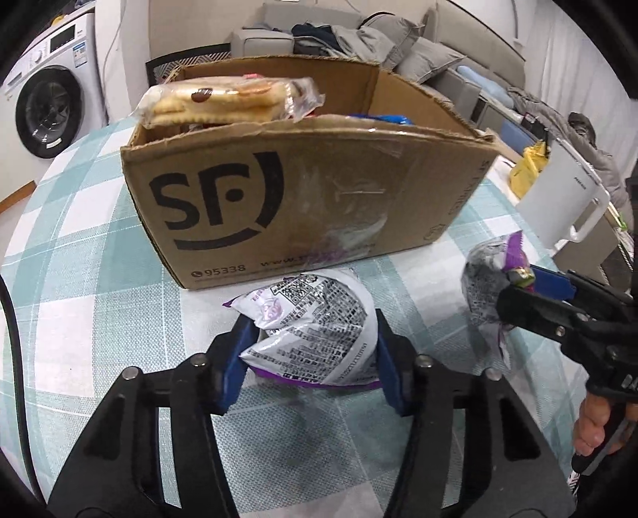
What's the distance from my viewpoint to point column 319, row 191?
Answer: 0.104 m
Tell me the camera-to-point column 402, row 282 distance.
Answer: 0.171 m
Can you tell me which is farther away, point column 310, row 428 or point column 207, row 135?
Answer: point column 310, row 428
